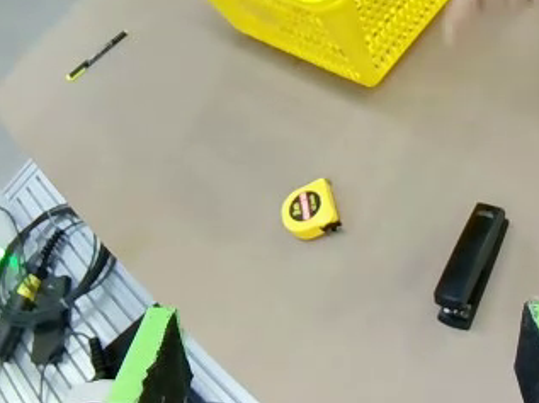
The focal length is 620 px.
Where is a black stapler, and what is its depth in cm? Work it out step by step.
Location: (463, 284)
Opposite edges: (447, 323), (491, 207)
Apparent size = √((491 − 447)² + (323 − 207)²) = 124 px
Actual size ≈ 11.7 cm
Distance from the camera = focal length × actual size / apparent size = 620 × 11.7 / 124 = 58.5 cm
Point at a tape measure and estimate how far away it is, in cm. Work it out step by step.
Location: (312, 216)
Opposite edges: (284, 225), (333, 201)
Apparent size = √((333 − 284)² + (225 − 201)²) = 55 px
Actual size ≈ 5.9 cm
Distance from the camera = focal length × actual size / apparent size = 620 × 5.9 / 55 = 66.5 cm
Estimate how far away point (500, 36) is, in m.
0.745
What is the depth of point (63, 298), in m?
0.900
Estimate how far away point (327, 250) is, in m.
0.650
